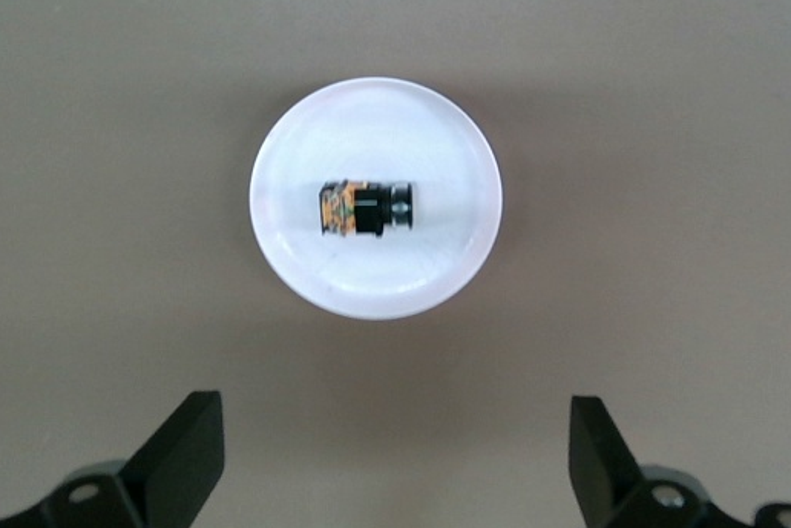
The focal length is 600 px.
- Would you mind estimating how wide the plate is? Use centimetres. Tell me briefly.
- 18.5 cm or so.
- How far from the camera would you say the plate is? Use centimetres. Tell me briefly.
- Maybe 43.9 cm.
